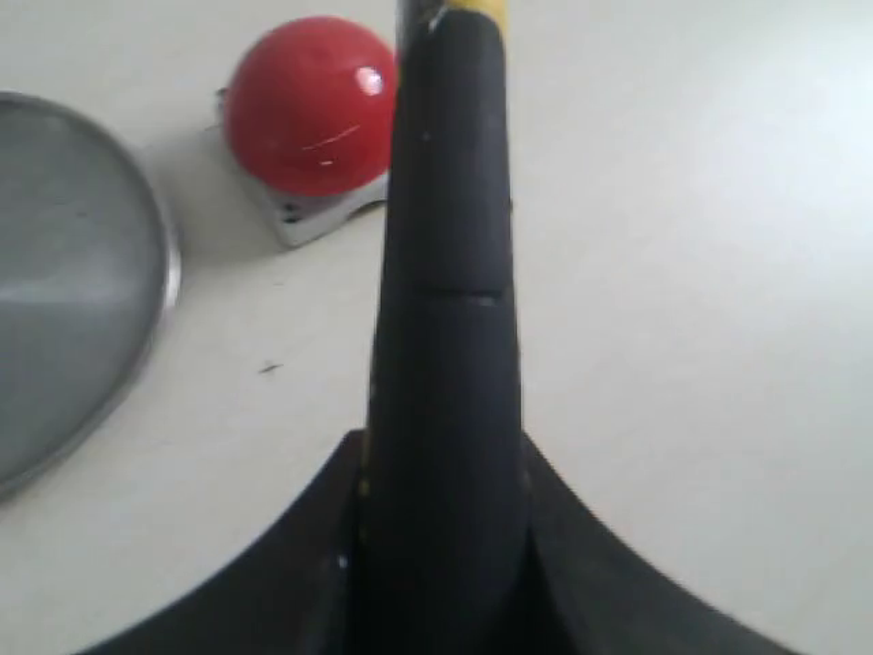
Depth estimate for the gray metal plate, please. Its depth is about 32.5 centimetres.
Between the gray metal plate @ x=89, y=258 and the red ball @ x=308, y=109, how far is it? Around 13.2 centimetres, point to point.
